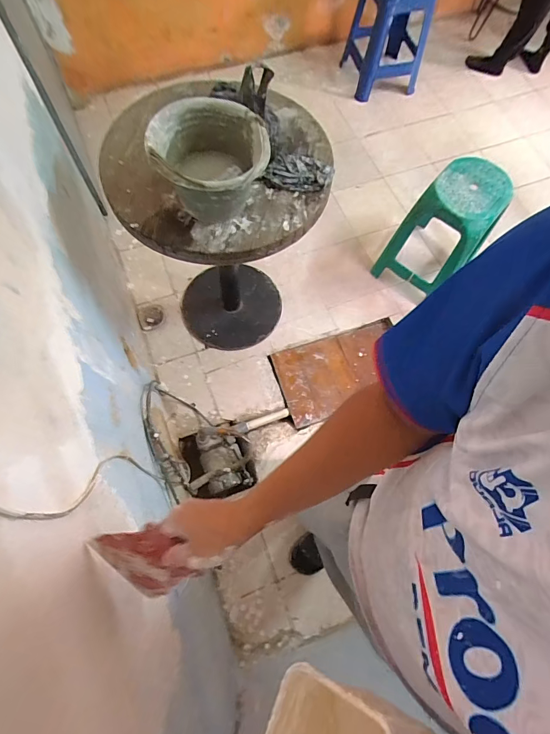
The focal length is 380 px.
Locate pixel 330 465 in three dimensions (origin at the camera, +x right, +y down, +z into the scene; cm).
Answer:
(6.7, 11.7, 45.5)

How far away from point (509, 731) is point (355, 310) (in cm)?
151.4

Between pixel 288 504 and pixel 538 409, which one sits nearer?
pixel 538 409

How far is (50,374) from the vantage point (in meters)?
0.560

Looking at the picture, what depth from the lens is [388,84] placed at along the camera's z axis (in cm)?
221.4

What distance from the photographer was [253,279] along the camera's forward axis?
1.680m

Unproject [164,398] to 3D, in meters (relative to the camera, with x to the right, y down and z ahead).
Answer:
(-0.424, 0.122, 1.457)

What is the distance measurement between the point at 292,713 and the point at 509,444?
33.5cm

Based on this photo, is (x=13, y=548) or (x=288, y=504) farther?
(x=288, y=504)

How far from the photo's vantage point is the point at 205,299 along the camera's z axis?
1655 millimetres

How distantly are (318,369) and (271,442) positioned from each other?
35.9cm

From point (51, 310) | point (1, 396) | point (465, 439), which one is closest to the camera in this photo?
point (465, 439)

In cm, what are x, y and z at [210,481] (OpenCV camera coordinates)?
(-23.3, 41.2, 136.8)

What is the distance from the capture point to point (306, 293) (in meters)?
1.684

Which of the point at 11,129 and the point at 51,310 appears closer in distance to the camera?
the point at 51,310

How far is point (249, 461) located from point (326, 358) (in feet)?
1.738

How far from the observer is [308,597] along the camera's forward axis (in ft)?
4.097

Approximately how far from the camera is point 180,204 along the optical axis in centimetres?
90.6

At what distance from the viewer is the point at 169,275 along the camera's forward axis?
171.3 cm

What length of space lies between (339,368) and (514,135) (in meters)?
1.642

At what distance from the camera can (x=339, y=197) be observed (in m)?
1.904

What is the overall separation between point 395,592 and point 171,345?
135.0 cm

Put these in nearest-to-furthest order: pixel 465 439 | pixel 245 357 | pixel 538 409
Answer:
pixel 538 409, pixel 465 439, pixel 245 357
